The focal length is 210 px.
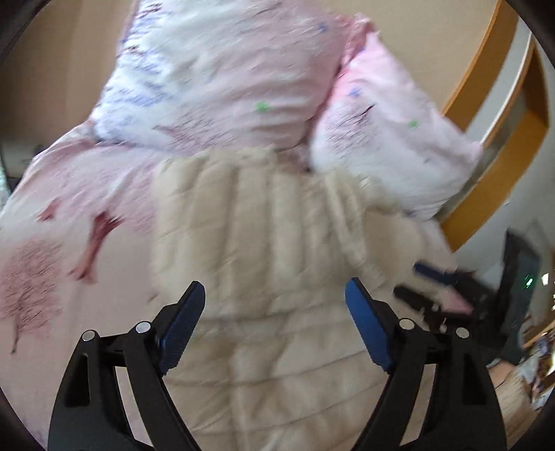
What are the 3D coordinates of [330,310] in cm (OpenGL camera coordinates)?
(6.3, -9.9, -22.9)

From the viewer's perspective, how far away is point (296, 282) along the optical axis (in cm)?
23.0

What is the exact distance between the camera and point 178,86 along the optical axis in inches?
10.18

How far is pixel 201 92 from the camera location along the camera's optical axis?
27.6 centimetres

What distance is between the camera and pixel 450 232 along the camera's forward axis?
147.5cm

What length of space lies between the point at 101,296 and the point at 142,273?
0.06m

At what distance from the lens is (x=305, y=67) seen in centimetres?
30.2

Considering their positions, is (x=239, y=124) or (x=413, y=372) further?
(x=239, y=124)

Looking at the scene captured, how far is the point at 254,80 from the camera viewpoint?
0.29 meters

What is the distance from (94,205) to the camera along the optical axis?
210 millimetres

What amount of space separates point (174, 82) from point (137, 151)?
14.0 cm

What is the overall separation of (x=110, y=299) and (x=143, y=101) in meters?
0.30

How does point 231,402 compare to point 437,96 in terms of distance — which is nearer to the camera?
point 231,402

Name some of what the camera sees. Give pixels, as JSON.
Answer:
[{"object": "pink printed sheet", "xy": [69, 215]}]

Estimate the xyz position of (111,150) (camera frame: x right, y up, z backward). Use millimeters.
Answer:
(-297, 136, -283)

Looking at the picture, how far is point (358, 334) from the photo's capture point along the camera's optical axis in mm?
216

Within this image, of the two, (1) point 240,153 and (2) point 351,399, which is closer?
(2) point 351,399
